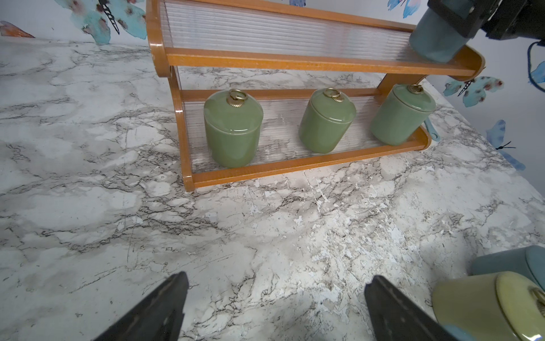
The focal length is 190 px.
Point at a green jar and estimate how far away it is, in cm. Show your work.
Position in the image: (233, 111)
Opposite edges: (205, 130), (260, 126)
Apparent span = sqrt((260 - 205)**2 + (130 - 126)**2) = 55 px
Actual span ~ 6.8 cm
Distance from the camera = focal length * actual span / apparent span = 190 * 6.8 / 55 = 23.5 cm
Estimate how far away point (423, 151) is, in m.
0.44
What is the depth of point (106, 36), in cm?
38.4
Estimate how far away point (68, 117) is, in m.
0.29
